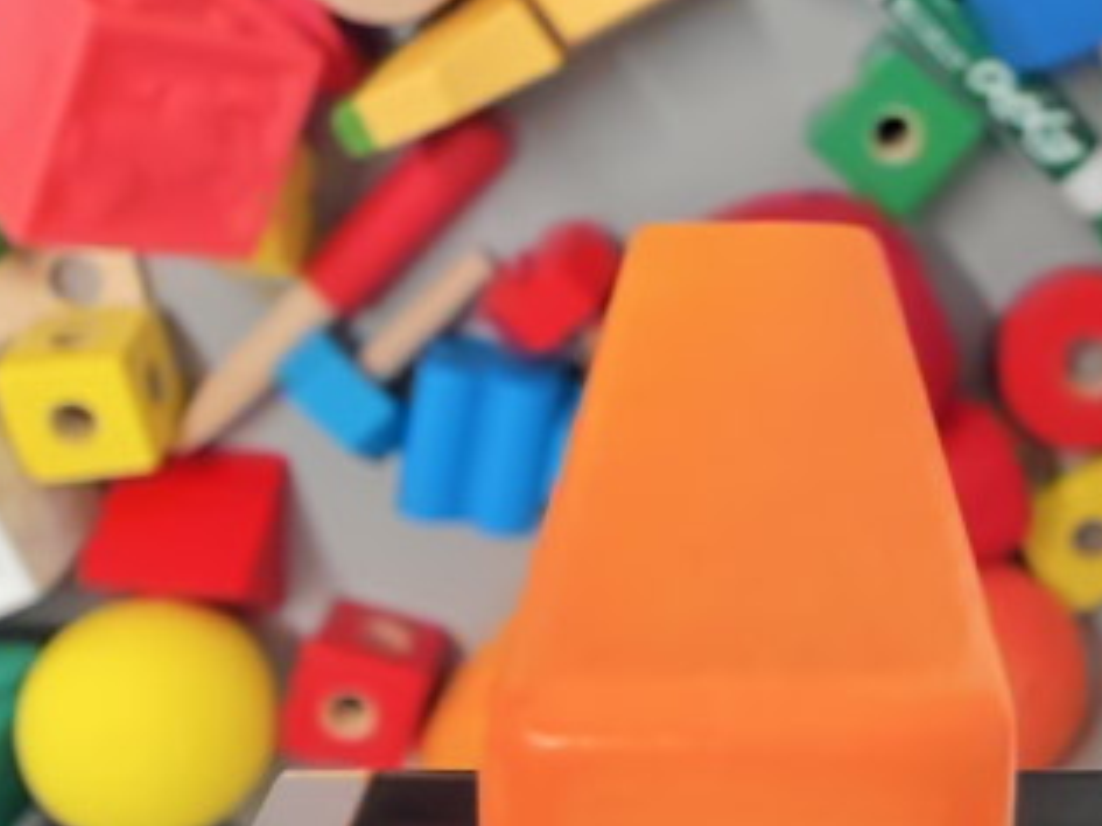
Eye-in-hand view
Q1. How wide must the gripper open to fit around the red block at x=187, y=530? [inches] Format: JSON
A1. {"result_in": 1.7}

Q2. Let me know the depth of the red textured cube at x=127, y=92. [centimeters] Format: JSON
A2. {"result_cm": 37.0}

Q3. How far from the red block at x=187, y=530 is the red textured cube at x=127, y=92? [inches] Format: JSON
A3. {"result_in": 5.1}

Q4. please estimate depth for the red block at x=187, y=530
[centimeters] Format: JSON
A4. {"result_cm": 45.2}

